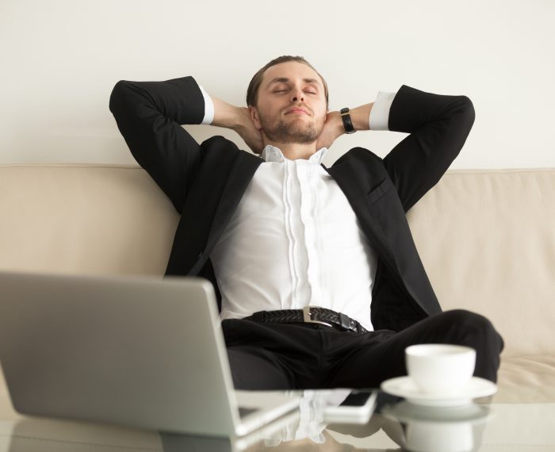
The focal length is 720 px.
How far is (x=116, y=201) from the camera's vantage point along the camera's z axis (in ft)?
6.98

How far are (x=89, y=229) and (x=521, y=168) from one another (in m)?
1.33

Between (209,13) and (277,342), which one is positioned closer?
(277,342)

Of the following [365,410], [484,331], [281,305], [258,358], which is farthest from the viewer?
[281,305]

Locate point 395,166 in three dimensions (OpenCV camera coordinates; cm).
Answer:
(35, -18, 217)

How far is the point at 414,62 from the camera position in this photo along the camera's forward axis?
8.40 ft

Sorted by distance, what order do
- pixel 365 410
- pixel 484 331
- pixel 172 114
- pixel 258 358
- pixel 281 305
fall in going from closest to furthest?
pixel 365 410 → pixel 484 331 → pixel 258 358 → pixel 281 305 → pixel 172 114

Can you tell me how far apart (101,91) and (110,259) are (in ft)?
2.50

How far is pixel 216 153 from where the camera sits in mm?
2135

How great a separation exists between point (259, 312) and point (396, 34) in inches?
49.2

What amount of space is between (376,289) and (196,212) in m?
0.55

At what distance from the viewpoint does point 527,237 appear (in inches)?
82.7

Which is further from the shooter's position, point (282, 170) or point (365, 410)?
point (282, 170)

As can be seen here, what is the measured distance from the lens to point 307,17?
2568 mm

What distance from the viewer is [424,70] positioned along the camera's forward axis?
2561mm

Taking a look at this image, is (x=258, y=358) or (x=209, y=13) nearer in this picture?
(x=258, y=358)

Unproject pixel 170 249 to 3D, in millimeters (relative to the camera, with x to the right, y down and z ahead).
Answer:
(-311, 68, 2090)

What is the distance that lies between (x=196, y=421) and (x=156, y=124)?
4.37 ft

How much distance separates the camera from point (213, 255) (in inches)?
80.8

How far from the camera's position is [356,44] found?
2562 millimetres

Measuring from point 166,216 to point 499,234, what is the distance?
976 millimetres

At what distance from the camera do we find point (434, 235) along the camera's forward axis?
213cm

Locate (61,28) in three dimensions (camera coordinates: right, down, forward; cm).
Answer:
(-76, -70, 255)
